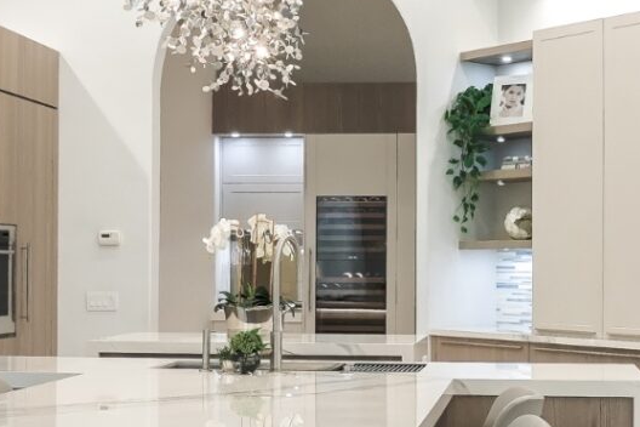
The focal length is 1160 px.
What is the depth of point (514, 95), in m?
6.766
